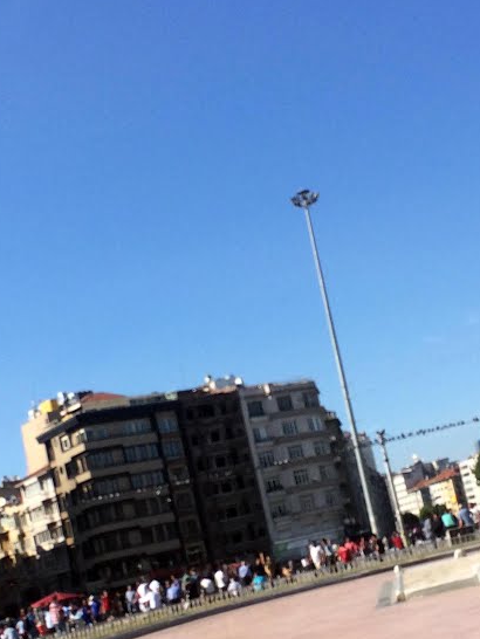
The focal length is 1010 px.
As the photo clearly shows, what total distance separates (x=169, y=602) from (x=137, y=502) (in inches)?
1723

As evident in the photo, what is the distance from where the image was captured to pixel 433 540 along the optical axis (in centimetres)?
3922

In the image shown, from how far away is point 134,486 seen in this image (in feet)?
259

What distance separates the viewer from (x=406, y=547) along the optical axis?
3875 centimetres

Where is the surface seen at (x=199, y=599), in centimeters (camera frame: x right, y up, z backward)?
(-146, -1006, -3549)

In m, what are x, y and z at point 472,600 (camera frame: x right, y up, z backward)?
(3.90, -4.72, -16.42)

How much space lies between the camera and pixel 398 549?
38.2 m

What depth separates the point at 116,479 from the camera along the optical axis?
258 ft

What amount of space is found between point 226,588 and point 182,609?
456 cm

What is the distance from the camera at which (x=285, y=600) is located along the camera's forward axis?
3025cm

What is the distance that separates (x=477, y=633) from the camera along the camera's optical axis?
41.0 ft

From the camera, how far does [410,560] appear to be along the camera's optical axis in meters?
33.5

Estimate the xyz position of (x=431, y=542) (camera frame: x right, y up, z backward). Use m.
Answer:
(7.51, -8.74, -38.67)

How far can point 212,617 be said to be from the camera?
1198 inches

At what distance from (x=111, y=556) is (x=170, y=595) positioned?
42923 millimetres
